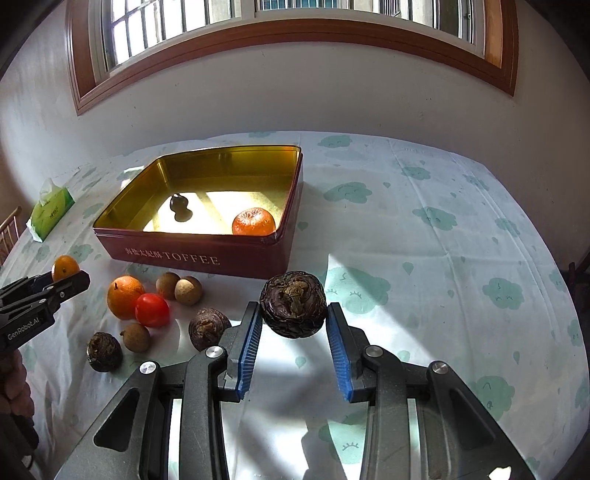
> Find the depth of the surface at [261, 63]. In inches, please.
16.6 in from the camera.
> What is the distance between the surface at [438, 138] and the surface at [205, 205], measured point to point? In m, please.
Somewhere around 0.613 m.
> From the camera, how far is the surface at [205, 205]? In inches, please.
I'd say 10.9 in.
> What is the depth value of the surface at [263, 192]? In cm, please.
About 28.8 cm.
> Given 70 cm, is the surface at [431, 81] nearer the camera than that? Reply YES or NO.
YES
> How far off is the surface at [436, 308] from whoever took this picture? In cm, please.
Maybe 16.6 cm.
